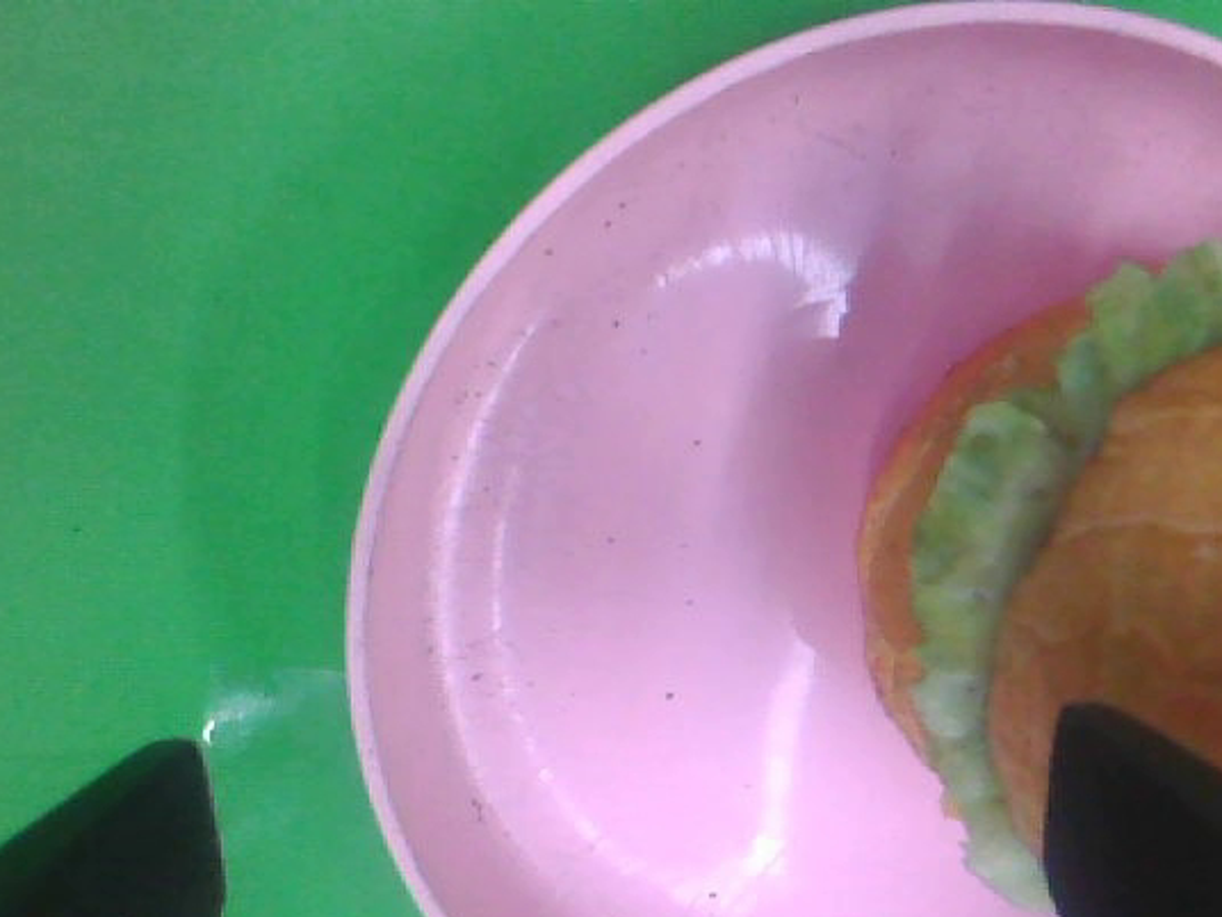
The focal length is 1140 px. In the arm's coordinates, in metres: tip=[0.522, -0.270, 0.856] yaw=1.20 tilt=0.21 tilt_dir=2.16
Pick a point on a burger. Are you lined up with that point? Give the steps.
Burger: at (1104, 512)
Going straight down, the gripper lands at: (540, 581)
Error right in the image ≈ 0.071 m
Error up in the image ≈ 0.024 m
Image right, in the arm's axes = (cos(yaw), sin(yaw)) = (cos(1.20), sin(1.20)) = (0.362, 0.932)
Image up, in the arm's axes = (-sin(yaw), cos(yaw)) = (-0.932, 0.362)
Move = error right * image right + error up * image up = 0.071 * (0.362, 0.932) + 0.024 * (-0.932, 0.362) = (0.003, 0.075) m
Target = tip + move = (0.522, -0.270) + (0.003, 0.075) = (0.525, -0.195) m
Length of the move = sqrt(0.003^2 + 0.075^2) = 0.075 m
Lined up (within 0.02 m)? 0.075 >= 0.02, so no
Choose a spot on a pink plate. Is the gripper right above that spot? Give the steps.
Pink plate: at (664, 822)
Going straight down, the gripper lands at: (540, 581)
Error right in the image ≈ 0.025 m
Error up in the image ≈ -0.049 m
Image right, in the arm's axes = (cos(yaw), sin(yaw)) = (cos(1.20), sin(1.20)) = (0.362, 0.932)
Image up, in the arm's axes = (-sin(yaw), cos(yaw)) = (-0.932, 0.362)
Move = error right * image right + error up * image up = 0.025 * (0.362, 0.932) + (-0.049) * (-0.932, 0.362) = (0.055, 0.006) m
Target = tip + move = (0.522, -0.270) + (0.055, 0.006) = (0.577, -0.264) m
Length of the move = sqrt(0.055^2 + 0.006^2) = 0.055 m
Lined up (within 0.02 m)? 0.055 >= 0.02, so no
